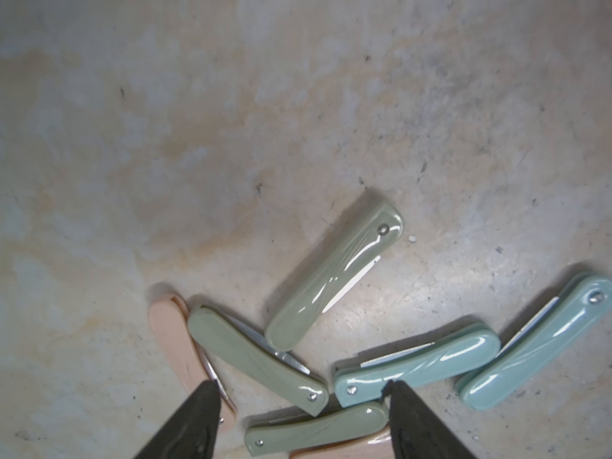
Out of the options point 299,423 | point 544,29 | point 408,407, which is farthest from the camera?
point 299,423

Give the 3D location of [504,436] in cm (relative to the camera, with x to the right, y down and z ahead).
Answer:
(13.2, 12.9, 17.0)

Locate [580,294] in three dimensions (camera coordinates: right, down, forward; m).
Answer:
(0.140, 0.031, 0.135)

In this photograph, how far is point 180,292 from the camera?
0.489 ft

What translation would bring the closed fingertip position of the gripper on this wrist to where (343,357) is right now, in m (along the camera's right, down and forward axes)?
(0.027, 0.020, 0.065)

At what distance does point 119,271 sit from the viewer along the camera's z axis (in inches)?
5.75

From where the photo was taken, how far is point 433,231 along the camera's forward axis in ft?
0.446

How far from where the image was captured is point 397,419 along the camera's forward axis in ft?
0.273

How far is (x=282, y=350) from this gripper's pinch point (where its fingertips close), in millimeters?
67

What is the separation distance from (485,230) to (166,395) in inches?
8.61

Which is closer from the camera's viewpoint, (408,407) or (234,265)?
(408,407)

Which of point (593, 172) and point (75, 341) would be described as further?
point (75, 341)

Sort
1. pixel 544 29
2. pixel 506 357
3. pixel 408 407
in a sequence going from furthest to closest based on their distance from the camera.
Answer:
pixel 506 357 > pixel 544 29 > pixel 408 407

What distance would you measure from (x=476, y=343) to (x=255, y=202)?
0.140 metres

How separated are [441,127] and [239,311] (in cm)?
13.9

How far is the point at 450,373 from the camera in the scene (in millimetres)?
149

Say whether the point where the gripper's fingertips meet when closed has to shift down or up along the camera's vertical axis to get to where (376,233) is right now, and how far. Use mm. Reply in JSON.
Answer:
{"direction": "up", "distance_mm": 53}

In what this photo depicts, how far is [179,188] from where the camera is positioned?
0.133m

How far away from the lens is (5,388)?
0.563 feet

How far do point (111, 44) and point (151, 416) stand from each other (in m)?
0.213

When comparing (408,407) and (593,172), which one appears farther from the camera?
(593,172)

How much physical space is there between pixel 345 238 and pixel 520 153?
0.289ft

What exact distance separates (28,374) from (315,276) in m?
0.215

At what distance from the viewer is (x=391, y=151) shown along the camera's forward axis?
4.98 inches

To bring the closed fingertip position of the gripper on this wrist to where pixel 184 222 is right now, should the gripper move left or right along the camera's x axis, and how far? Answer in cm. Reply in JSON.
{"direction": "left", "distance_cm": 6.3}

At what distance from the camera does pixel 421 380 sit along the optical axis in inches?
5.96

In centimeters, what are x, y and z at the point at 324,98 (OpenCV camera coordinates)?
(0.9, -5.6, 12.1)
